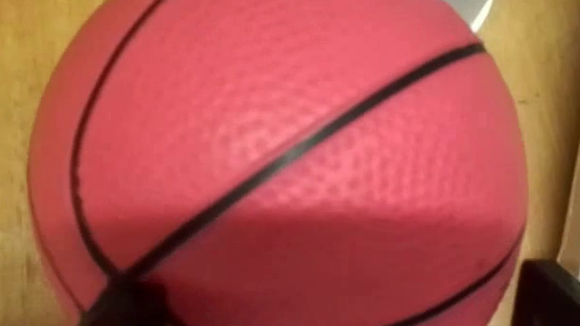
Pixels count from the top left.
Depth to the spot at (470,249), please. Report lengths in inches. Looks like 5.7 in.
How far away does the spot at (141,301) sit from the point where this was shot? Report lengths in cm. About 13.3 cm.
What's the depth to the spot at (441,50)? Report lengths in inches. Depth: 5.8 in.
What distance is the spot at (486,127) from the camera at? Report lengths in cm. Maybe 14.9 cm.
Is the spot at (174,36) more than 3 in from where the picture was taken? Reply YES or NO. YES
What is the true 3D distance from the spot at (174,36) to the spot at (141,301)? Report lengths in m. That's roughly 0.052 m.
